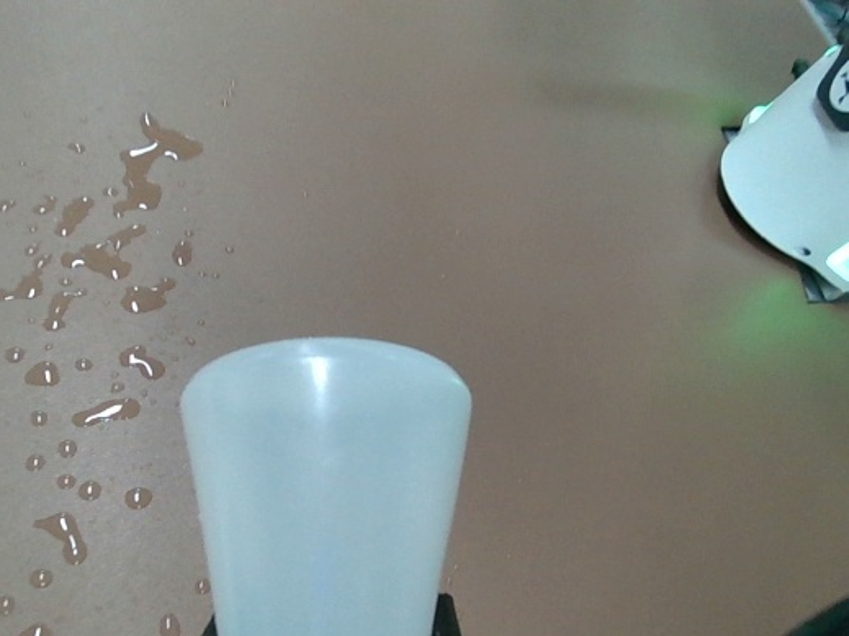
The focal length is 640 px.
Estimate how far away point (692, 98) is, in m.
0.572
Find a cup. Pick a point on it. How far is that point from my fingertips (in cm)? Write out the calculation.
Where the fingertips would meet: at (336, 625), depth ≈ 16.4 cm
Cup: at (326, 442), depth ≈ 12.8 cm
Forward = object depth − fingertip depth = 12.8 − 16.4 = -3.6 cm
Right of the fingertips ≈ 0.0 cm
Down from the fingertips ≈ -5.0 cm
Straight-line distance = √(forward² + right² + down²) = √((-3.6)² + 0.0² + (-5.0)²) = 6.2 cm
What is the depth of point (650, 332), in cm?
44.4
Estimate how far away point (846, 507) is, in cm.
41.5
